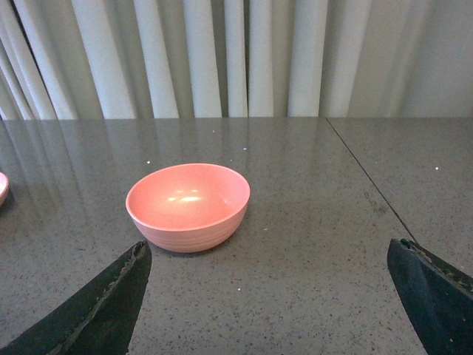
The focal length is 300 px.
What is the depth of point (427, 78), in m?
0.691
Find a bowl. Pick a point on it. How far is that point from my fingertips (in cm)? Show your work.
Where the fingertips would meet: at (259, 247), depth ≈ 10.0 cm
Bowl: at (186, 207), depth ≈ 38.6 cm
Ahead = object depth - fingertip depth = 38.6 - 10.0 = 28.6 cm
Right of the fingertips ≈ -7.4 cm
Down from the fingertips ≈ 1.2 cm
Distance = sqrt(ahead^2 + right^2 + down^2) = sqrt(28.6^2 + (-7.4)^2 + 1.2^2) = 29.6 cm
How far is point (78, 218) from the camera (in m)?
0.380
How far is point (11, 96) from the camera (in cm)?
71.8
